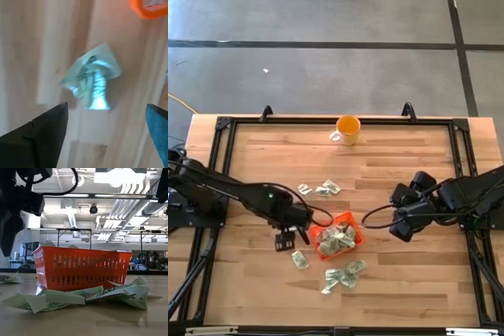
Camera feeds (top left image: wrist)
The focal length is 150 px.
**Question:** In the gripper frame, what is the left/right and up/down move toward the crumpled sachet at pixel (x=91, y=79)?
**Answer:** Roughly 1.5 cm to the left and 0.6 cm up.

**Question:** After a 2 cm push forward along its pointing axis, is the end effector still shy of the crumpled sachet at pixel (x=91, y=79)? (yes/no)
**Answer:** yes

